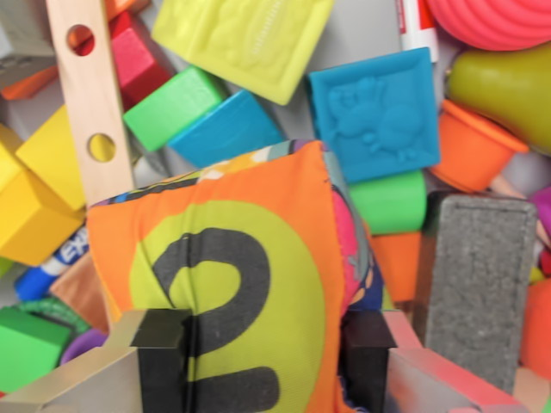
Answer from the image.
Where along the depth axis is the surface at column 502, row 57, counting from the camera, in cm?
22.0
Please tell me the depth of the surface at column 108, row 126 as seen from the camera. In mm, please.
214
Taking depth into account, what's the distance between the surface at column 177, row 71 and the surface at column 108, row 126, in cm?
5.5
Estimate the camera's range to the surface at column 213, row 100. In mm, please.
211
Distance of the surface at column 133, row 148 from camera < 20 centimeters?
no
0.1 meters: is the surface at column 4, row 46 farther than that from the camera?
yes
